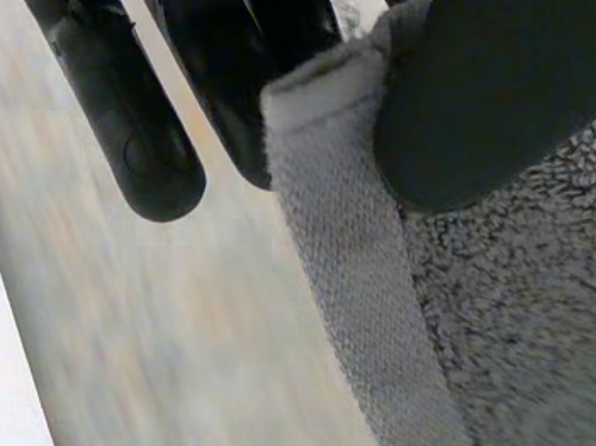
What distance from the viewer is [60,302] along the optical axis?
0.64 meters

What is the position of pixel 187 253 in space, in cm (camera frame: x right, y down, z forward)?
(-10.0, 2.7, 62.4)

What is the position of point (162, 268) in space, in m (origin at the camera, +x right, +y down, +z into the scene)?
(-0.123, 0.041, 0.626)

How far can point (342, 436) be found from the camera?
58.1 centimetres

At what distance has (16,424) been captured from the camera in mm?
574

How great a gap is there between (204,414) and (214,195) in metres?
0.20

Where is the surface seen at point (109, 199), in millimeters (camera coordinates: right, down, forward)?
(-176, -23, 643)

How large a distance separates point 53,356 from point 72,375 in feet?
0.08

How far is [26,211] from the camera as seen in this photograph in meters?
0.65

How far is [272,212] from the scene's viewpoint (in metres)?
0.62

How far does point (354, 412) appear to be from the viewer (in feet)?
1.91

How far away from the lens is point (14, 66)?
67.9 centimetres

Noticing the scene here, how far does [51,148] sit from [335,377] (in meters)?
0.35

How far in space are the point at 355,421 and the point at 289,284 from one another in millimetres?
133

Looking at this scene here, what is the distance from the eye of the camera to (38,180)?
65.7 centimetres

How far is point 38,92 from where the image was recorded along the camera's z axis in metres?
0.67
